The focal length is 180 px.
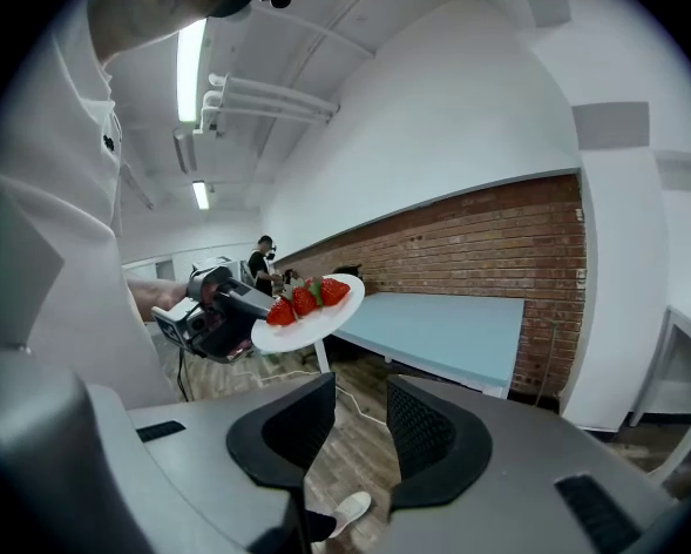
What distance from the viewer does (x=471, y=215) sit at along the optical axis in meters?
0.836

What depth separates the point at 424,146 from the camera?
0.917 meters

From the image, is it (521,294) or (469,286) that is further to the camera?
(469,286)

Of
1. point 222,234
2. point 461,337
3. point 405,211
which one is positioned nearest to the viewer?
point 461,337

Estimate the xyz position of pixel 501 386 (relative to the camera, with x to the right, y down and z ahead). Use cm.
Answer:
(36.2, 25.4, 28.1)

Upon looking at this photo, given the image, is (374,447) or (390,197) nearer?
(374,447)

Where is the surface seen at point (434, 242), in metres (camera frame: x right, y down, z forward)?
(0.565, -0.227, 1.046)

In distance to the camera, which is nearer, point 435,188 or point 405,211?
point 435,188

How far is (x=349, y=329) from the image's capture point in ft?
2.546

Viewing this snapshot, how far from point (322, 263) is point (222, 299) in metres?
2.024

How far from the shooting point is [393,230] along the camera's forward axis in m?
1.297

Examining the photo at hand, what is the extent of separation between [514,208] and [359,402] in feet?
5.083

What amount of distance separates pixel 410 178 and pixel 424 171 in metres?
0.108

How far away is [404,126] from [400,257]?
3.111 ft

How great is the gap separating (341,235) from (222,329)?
1.686m

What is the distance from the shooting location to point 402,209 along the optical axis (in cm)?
114.1

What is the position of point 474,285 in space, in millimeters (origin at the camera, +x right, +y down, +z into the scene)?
(739, 43, 871)

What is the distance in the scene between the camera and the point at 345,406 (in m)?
1.105

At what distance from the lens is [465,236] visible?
2.895 feet

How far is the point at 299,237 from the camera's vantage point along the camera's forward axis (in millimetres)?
2436

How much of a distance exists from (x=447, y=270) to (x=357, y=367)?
118.8cm

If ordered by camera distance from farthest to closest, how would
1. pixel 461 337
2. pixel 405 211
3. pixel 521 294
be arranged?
pixel 405 211, pixel 521 294, pixel 461 337

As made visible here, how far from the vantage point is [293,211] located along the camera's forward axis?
8.179 feet
